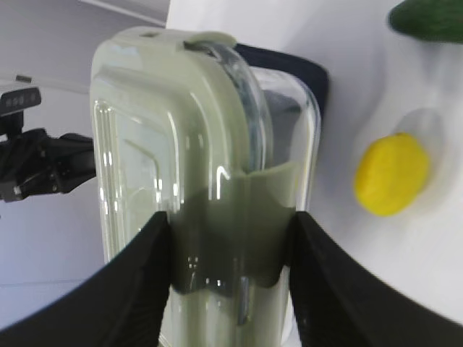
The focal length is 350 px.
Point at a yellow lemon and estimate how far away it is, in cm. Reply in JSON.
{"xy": [393, 170], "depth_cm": 27.3}
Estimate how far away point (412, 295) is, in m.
0.297
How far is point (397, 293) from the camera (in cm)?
7.2
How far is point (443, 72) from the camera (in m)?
0.294
